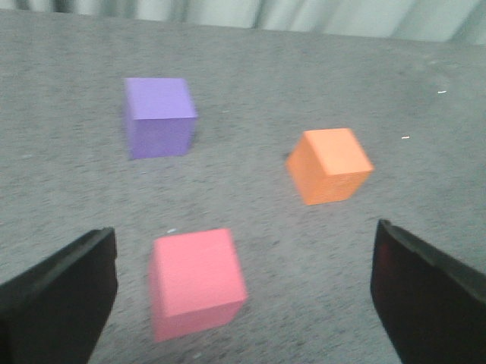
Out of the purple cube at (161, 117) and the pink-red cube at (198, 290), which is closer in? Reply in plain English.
It's the pink-red cube.
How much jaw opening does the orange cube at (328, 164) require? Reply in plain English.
I'd estimate 8.3 cm.
